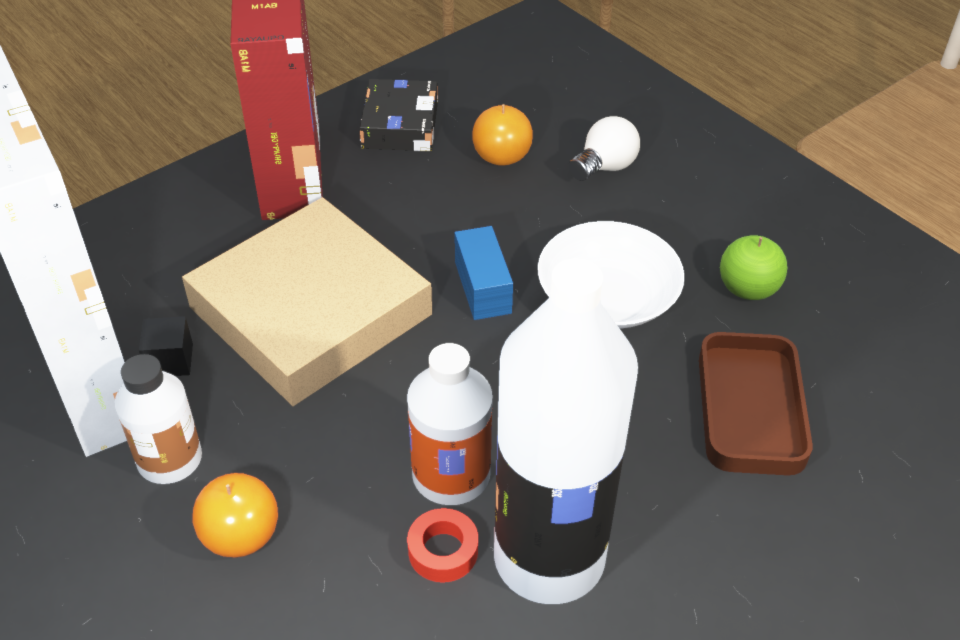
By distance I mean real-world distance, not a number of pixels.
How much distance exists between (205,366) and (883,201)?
3.891 ft

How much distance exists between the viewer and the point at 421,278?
1051mm

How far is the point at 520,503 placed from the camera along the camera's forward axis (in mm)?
793

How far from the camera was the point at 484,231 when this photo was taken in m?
1.096

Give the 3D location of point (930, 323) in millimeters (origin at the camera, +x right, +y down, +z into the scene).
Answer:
(422, 3, 1076)

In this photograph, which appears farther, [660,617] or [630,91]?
[630,91]

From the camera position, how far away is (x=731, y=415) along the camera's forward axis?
0.997m

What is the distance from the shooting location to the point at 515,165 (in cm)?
122.6

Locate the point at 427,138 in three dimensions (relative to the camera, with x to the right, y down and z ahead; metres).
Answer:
(-0.056, -0.194, 1.227)

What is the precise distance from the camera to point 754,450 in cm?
97.2

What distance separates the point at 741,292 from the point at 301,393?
415 millimetres

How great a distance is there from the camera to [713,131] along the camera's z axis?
49.91 inches

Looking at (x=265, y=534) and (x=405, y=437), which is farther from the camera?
(x=405, y=437)

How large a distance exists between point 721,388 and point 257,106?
494 mm

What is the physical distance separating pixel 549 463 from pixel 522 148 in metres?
0.527

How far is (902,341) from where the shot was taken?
3.480 ft

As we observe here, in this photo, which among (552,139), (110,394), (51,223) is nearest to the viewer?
(51,223)
